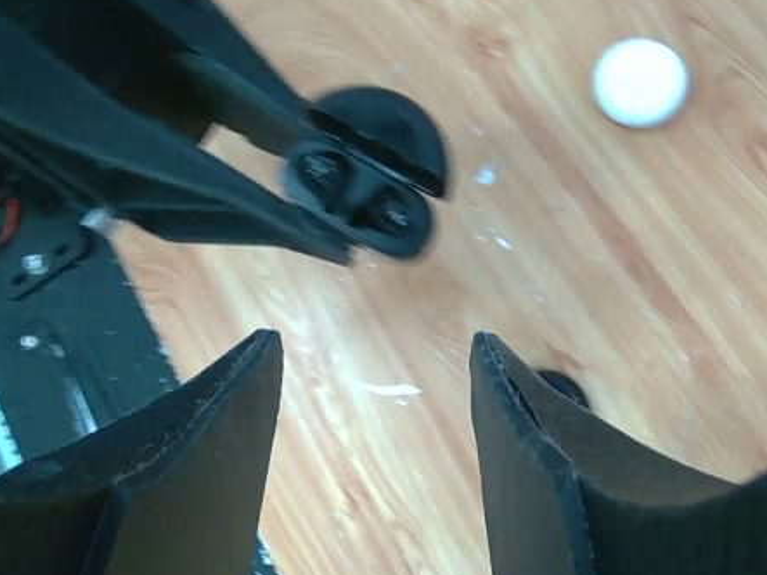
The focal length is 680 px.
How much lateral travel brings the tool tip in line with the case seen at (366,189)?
0.004 metres to the left
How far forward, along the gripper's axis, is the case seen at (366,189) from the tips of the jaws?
roughly 0.053 metres
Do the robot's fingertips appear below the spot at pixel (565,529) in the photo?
no
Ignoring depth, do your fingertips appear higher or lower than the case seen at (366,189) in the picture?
lower
